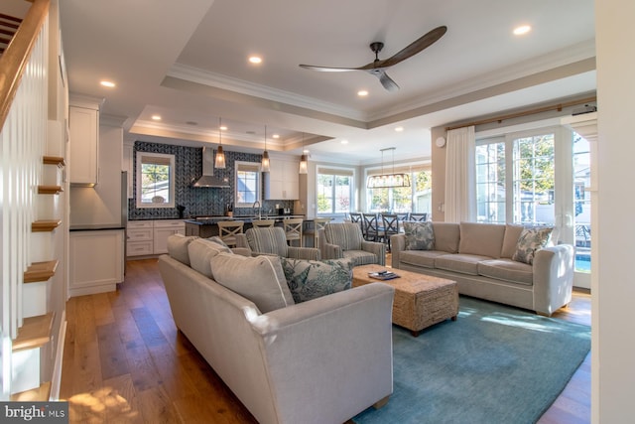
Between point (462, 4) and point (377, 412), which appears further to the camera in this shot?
point (462, 4)

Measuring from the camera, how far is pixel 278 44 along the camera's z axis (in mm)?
3301

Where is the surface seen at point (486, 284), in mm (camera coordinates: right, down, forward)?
(2050, 878, 3701)

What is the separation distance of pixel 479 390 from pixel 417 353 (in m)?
0.55

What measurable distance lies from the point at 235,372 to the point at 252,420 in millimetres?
284

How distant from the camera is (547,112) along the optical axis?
14.5ft

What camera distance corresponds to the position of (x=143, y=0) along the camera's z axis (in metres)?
2.11

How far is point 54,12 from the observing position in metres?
2.03

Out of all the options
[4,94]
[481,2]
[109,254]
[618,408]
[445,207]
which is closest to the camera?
[4,94]

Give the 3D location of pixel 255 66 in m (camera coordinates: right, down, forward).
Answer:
(-0.78, -1.82, 3.82)

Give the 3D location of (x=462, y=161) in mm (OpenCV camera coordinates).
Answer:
(2504, -872, 5262)

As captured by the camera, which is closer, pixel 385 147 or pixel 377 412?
pixel 377 412

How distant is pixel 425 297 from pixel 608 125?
2105mm

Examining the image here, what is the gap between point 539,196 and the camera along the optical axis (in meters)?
4.63

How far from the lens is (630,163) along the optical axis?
93 centimetres

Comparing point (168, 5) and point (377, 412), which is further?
point (168, 5)

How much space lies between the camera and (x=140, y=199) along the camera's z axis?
6781mm

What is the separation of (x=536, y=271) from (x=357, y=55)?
123 inches

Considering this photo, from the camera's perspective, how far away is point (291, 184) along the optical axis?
8.91m

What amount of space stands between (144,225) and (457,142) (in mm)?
6509

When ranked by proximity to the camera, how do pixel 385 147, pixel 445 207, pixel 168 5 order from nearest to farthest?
1. pixel 168 5
2. pixel 445 207
3. pixel 385 147

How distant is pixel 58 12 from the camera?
2.07 metres

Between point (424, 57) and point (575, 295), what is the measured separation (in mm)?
3626
